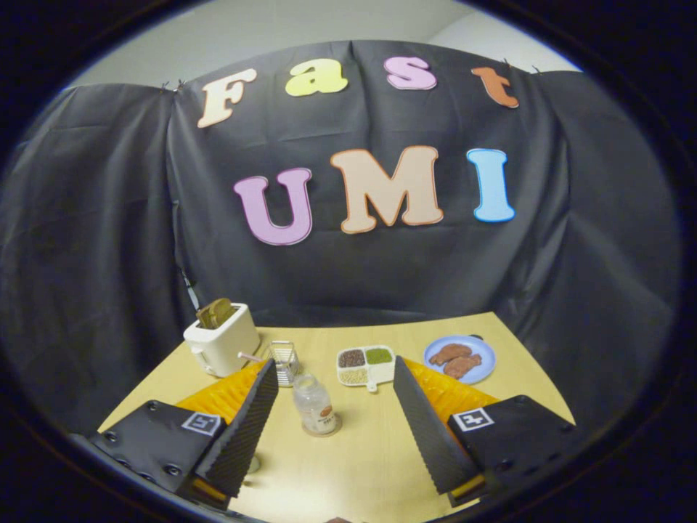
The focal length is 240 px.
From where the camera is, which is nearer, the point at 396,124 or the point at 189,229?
the point at 396,124

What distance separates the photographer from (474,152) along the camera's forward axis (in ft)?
2.100

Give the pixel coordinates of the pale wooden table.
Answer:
(369,465)

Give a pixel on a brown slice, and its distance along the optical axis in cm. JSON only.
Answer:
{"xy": [216, 311], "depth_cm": 56.7}

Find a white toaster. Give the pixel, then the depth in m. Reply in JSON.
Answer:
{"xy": [222, 339], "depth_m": 0.505}

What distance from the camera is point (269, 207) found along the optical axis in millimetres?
803

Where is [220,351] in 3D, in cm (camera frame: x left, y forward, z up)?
(32.0, 49.4, -25.8)

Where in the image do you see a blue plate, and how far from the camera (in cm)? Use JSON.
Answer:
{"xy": [486, 362], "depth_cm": 48.4}

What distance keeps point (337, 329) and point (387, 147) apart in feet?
2.293

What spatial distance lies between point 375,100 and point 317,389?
916 millimetres

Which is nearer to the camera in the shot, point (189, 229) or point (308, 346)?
point (308, 346)

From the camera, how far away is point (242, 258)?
88.9 cm

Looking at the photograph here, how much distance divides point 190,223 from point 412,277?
936 millimetres

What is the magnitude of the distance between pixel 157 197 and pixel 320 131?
766 mm

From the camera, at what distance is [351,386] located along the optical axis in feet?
1.578

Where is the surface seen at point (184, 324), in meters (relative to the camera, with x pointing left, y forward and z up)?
(0.772, 0.895, -0.333)

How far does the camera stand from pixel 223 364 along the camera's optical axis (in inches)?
19.67

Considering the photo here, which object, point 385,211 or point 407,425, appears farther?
point 385,211

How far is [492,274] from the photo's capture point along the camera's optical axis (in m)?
0.751

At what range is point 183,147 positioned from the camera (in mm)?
750

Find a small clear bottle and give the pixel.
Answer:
(313,404)

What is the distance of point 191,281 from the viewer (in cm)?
94.2

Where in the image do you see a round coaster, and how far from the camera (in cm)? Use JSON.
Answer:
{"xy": [336, 429], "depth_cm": 34.9}
